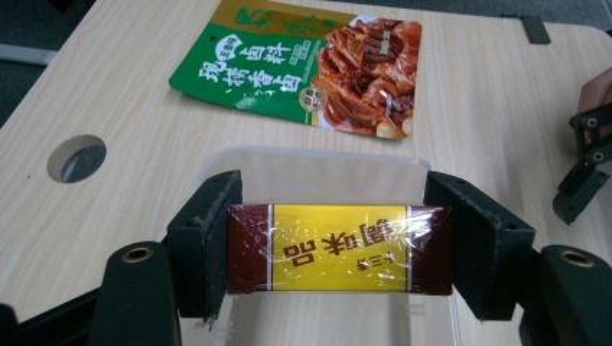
| camera range to the yellow snack bar at (339, 250) | 8 cm |
| camera range to the point at (253, 98) | 30 cm |
| camera range to the point at (29, 28) | 151 cm |
| camera range to the point at (537, 315) | 7 cm |
| camera range to the point at (485, 28) | 35 cm |
| camera range to the point at (217, 149) | 28 cm |
| depth of the point at (230, 95) | 30 cm |
